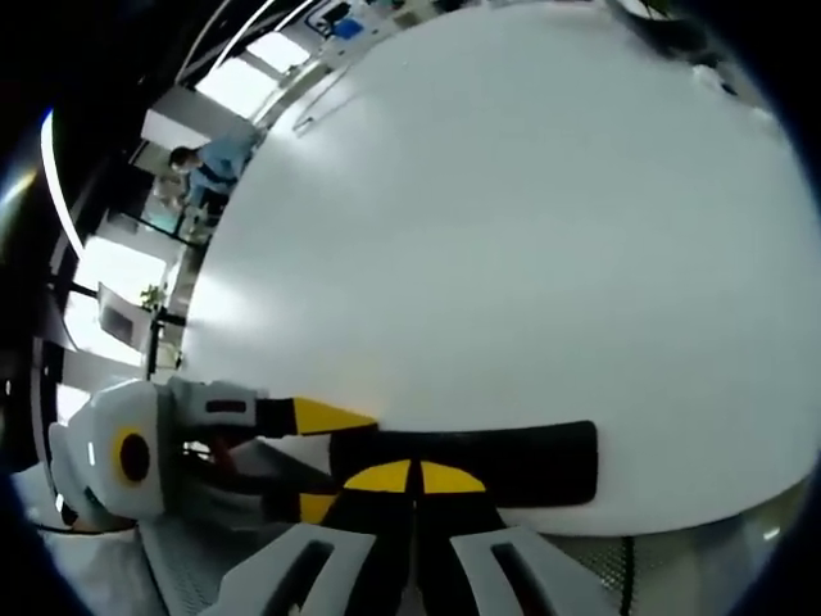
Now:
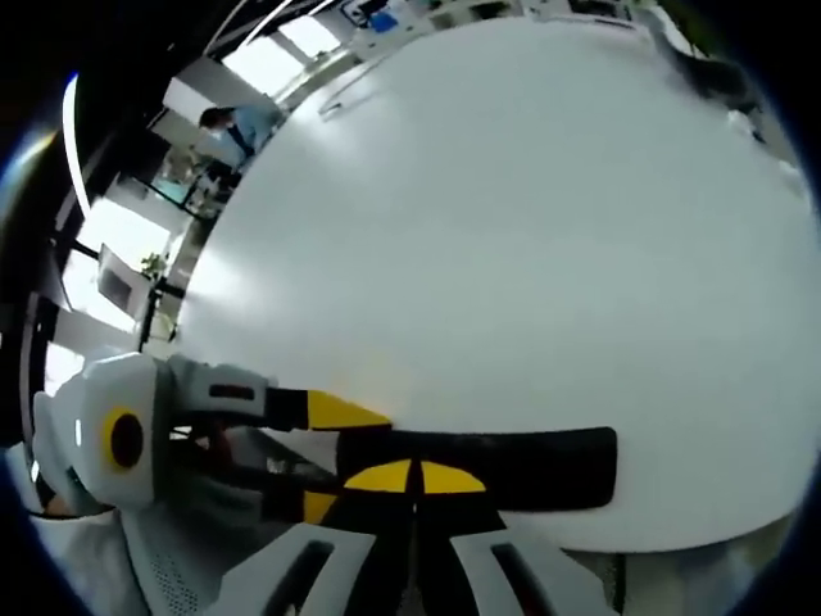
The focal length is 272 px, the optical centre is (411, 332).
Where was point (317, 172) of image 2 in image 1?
[297, 188]
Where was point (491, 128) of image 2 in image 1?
[455, 123]
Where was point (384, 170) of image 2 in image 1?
[357, 179]
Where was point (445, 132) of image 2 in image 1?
[412, 134]
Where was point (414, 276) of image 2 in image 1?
[391, 281]
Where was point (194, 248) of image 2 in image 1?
[190, 275]
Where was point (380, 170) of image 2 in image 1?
[353, 179]
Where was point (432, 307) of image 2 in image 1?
[409, 309]
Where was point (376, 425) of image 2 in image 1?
[361, 426]
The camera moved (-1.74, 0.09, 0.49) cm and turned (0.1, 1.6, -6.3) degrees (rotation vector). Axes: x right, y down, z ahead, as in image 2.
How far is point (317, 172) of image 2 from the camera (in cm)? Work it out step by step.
Same point in image 1: (297, 188)
Lens distortion: too large to triangulate
Depth ≈ 32.7 cm
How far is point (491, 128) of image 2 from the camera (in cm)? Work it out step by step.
Same point in image 1: (455, 123)
Lens distortion: too large to triangulate
Depth ≈ 18.9 cm
